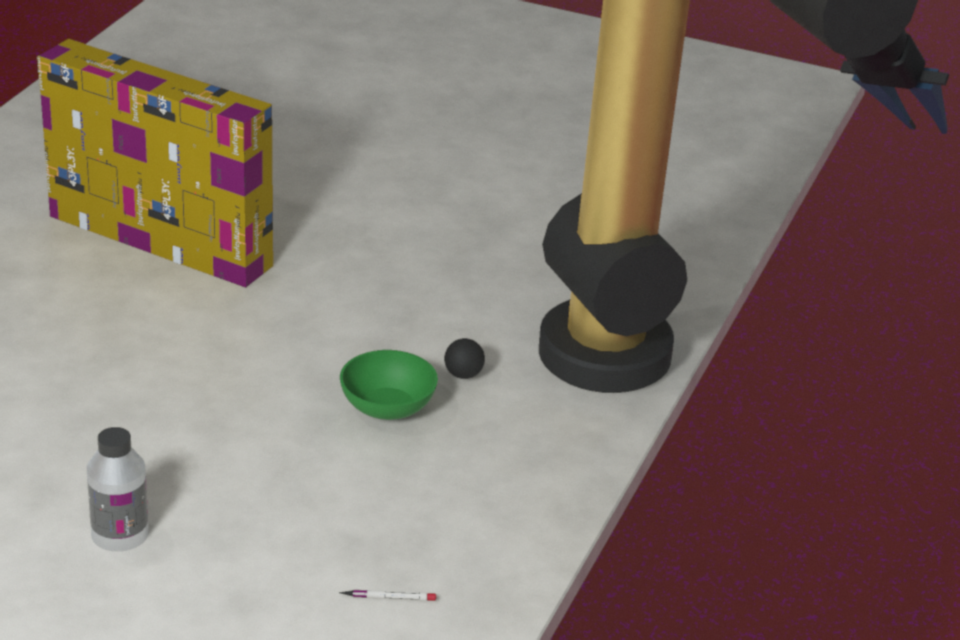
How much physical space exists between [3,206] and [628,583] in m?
1.206

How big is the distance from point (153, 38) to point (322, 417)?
2.910ft

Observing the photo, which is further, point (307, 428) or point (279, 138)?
point (279, 138)

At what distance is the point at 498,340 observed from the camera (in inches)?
87.97

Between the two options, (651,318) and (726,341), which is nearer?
(651,318)

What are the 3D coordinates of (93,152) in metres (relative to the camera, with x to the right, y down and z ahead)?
(-0.430, -0.186, 2.314)

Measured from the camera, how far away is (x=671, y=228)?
244.8cm

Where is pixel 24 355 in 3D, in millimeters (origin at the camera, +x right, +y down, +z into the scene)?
(-475, 37, 2168)

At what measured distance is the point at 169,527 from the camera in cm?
194.8

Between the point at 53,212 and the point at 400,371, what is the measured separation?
50.9cm

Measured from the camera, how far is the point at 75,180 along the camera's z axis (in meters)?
2.350

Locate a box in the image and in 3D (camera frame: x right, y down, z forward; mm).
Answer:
(158, 161), at (-351, -173, 2270)

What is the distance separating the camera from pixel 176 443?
80.94 inches

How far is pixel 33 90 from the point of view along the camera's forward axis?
2657 mm

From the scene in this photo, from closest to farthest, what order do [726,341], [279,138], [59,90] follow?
1. [59,90]
2. [279,138]
3. [726,341]

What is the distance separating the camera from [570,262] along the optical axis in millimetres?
2127

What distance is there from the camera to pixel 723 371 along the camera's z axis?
3650 millimetres

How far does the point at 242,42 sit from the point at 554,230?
2.651ft

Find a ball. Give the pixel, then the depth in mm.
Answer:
(464, 358), 2144 mm
